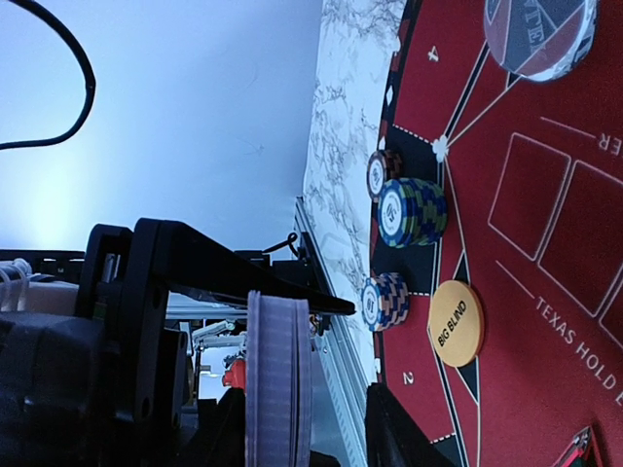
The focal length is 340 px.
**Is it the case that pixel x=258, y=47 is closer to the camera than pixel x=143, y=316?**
no

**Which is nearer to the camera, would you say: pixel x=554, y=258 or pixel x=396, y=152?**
pixel x=554, y=258

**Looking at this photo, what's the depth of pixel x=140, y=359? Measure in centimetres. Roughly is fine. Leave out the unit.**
9

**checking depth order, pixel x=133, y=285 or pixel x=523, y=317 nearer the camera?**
pixel x=133, y=285

